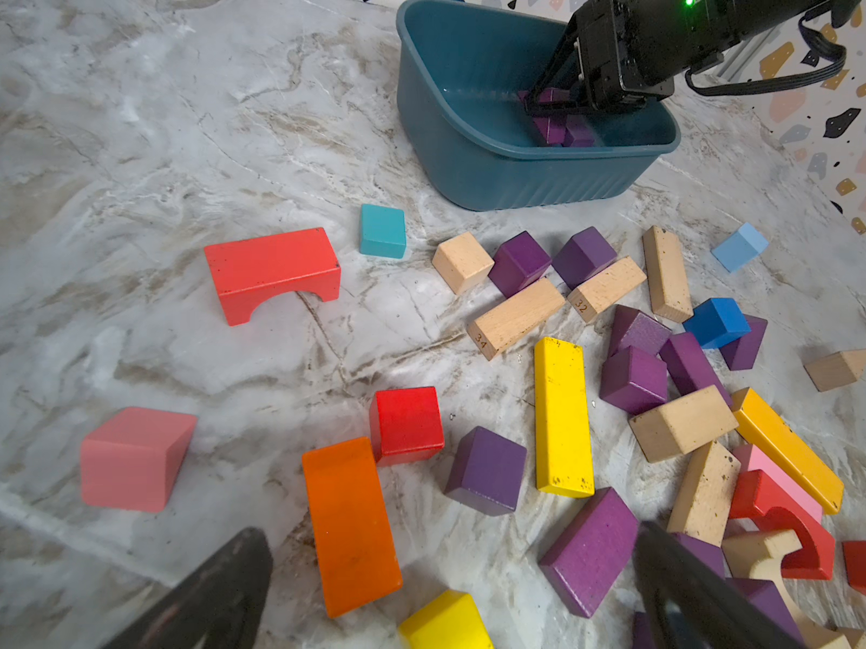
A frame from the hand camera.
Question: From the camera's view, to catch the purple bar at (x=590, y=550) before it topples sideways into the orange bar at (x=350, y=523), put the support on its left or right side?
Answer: left

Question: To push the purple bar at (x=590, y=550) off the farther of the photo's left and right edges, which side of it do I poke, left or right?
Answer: right

